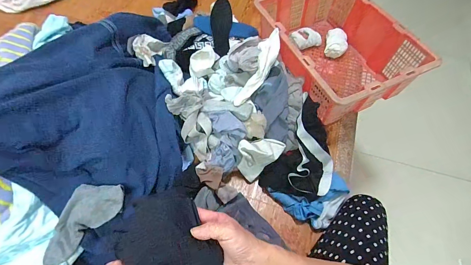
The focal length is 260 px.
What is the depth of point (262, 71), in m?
0.68
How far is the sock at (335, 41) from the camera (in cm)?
92.3
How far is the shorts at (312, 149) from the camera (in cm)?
67.4
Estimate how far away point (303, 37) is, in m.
0.90
